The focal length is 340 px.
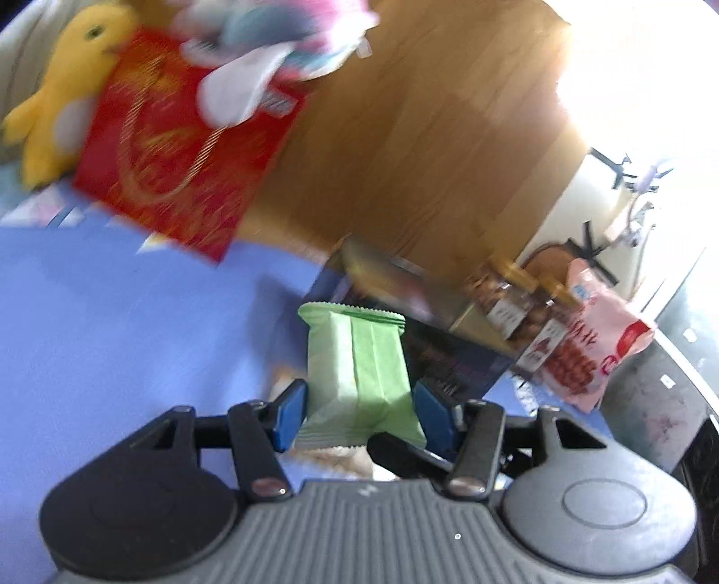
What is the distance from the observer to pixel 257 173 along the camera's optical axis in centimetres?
27.9

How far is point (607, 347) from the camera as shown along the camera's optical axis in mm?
491

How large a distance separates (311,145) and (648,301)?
804mm

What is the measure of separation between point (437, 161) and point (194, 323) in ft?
1.184

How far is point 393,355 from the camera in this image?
0.156 meters

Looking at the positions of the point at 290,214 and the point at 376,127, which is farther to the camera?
the point at 290,214

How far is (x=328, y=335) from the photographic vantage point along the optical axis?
0.494ft

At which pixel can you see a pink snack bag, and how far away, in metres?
(592,332), 0.498 metres

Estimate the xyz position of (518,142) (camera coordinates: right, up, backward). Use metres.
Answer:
(0.218, 0.240, -0.406)

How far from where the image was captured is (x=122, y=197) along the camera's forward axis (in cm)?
25.4

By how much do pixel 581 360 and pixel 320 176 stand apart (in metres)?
0.530

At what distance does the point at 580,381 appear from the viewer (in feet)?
1.716

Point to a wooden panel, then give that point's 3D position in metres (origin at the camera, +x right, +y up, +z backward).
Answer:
[427,134], at (0.079, 0.229, -0.393)

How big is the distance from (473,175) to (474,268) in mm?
151

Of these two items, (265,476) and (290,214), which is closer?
(265,476)

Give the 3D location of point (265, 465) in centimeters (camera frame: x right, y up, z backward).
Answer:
(-2.3, -3.5, -6.7)

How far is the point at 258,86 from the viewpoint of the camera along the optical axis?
208 mm

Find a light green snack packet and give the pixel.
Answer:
(359, 359)

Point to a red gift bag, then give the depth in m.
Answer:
[179,165], 0.254 m

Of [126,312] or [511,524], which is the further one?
[126,312]

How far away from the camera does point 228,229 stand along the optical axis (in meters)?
0.301

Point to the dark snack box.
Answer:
(422,324)
